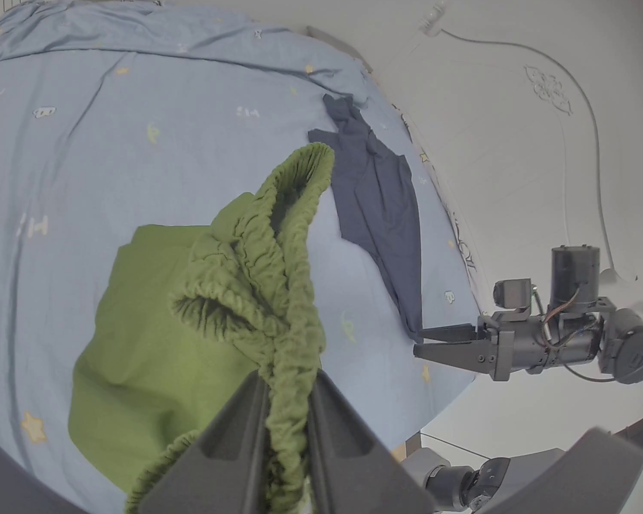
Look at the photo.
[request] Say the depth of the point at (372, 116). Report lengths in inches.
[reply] 29.2
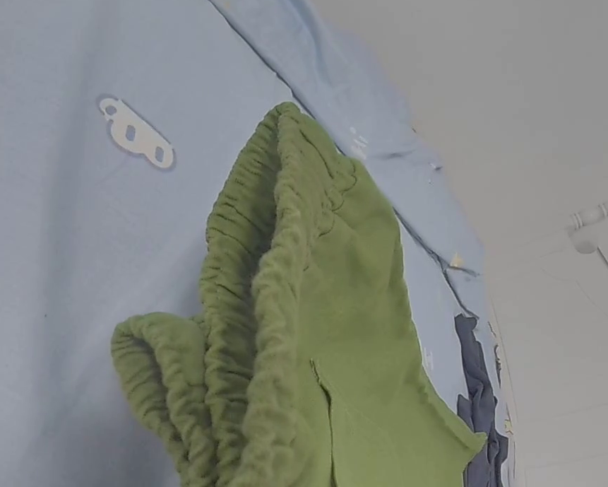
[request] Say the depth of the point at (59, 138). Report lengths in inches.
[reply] 5.5
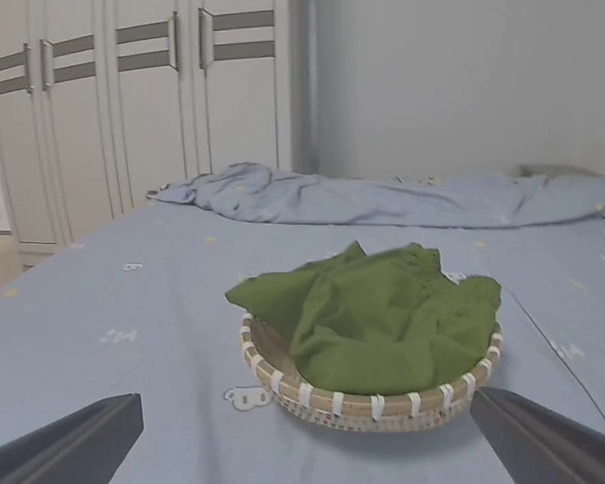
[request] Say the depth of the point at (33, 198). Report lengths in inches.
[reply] 62.9
